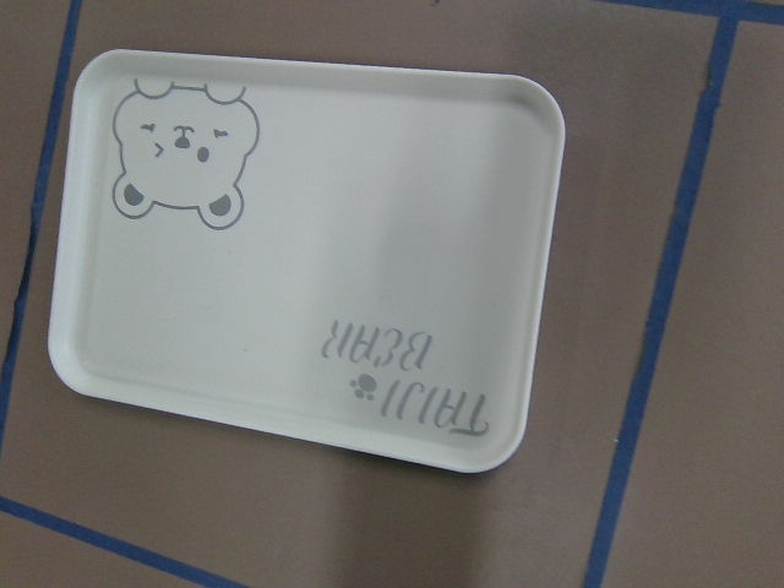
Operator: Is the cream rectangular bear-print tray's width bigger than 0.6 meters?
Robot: no
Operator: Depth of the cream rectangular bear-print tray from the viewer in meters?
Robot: 0.350 meters
